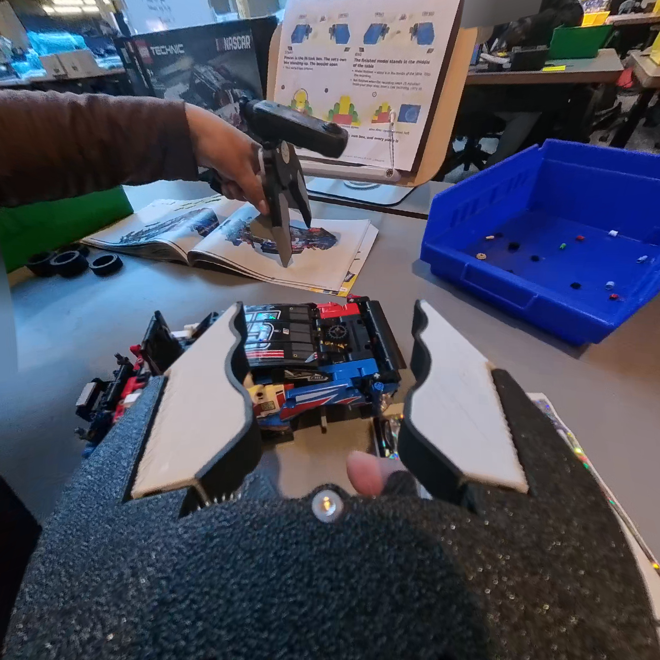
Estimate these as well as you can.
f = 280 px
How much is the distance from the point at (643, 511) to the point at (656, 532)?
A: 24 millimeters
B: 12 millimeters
B
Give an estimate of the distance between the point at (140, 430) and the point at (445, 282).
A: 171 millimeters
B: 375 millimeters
B
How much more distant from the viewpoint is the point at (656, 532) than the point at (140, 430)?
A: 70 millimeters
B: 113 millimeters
B
